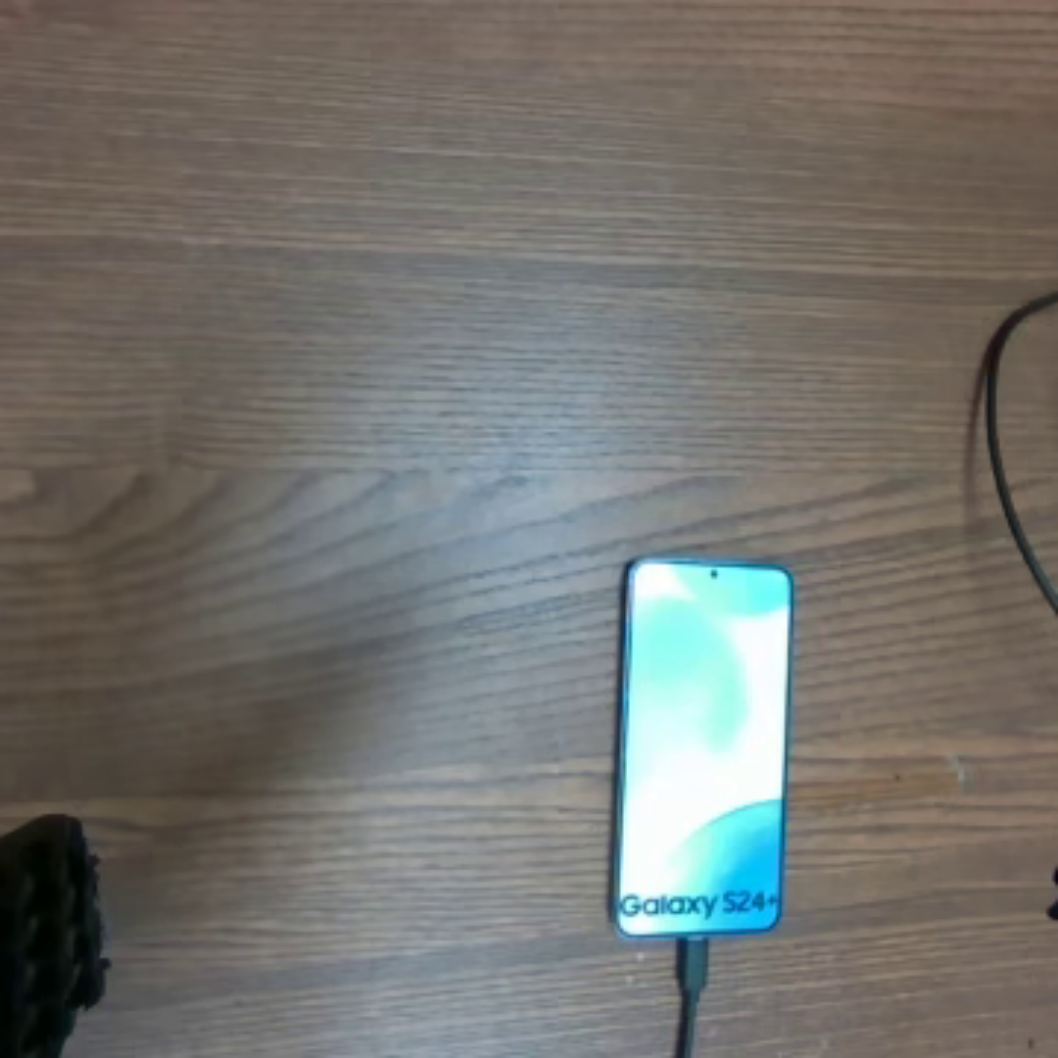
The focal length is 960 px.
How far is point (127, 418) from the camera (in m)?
0.363
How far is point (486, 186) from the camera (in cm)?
40.1
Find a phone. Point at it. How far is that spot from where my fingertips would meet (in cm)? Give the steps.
Where the fingertips would meet: pixel (551, 868), depth ~ 9.5 cm
Phone: pixel (706, 606), depth ~ 40.7 cm
Forward = object depth - fingertip depth = 40.7 - 9.5 = 31.2 cm
Right of the fingertips ~ 6.3 cm
Down from the fingertips ~ -0.1 cm
Total distance = sqrt(forward**2 + right**2 + down**2) = sqrt(31.2**2 + 6.3**2 + (-0.1)**2) = 31.8 cm
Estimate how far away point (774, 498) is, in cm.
42.6
